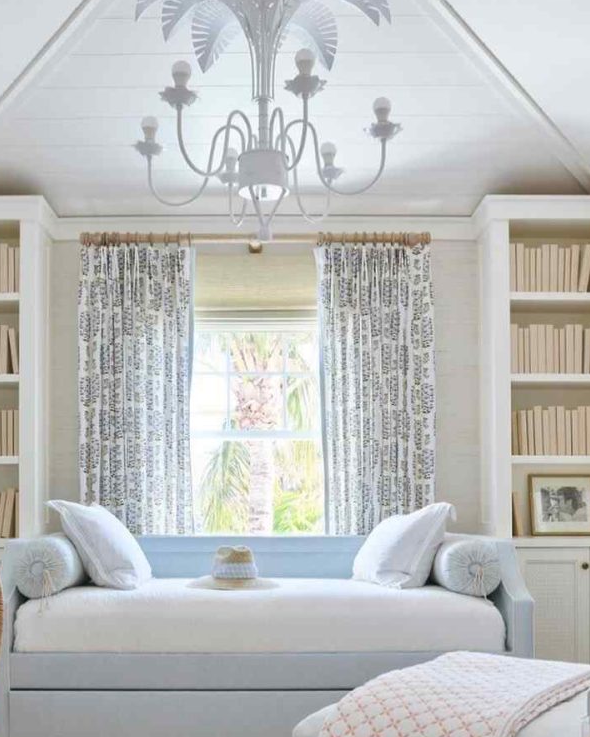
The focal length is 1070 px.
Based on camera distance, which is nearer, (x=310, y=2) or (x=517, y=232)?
(x=310, y=2)

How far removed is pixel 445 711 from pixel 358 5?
185 centimetres

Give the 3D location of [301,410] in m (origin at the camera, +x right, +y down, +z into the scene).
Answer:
(0.03, 0.22, 5.51)

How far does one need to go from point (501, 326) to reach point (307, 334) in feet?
3.40

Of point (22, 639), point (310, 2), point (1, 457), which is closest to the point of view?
point (310, 2)

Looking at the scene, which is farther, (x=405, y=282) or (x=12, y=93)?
(x=405, y=282)

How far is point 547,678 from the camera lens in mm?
2755

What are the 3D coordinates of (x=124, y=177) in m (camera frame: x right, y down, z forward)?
(-0.81, -0.91, 5.07)

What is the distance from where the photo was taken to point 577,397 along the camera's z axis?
17.4ft

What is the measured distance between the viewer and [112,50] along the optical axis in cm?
427

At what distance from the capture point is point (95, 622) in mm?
3922

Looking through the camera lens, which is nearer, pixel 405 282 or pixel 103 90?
pixel 103 90

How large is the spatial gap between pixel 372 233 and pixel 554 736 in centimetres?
332

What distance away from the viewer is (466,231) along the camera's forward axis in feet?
17.7

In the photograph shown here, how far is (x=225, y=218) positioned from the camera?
17.6ft

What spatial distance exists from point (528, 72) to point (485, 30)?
0.95 feet

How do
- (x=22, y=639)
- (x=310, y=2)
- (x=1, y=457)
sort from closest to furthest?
1. (x=310, y=2)
2. (x=22, y=639)
3. (x=1, y=457)

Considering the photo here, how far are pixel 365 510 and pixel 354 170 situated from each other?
1608 millimetres

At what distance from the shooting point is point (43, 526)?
5024 mm

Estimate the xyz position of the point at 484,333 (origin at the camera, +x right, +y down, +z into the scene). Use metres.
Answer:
(0.92, -0.17, 5.23)

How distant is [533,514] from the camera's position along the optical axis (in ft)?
16.7

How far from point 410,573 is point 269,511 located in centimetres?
131

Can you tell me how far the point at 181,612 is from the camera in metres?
3.97
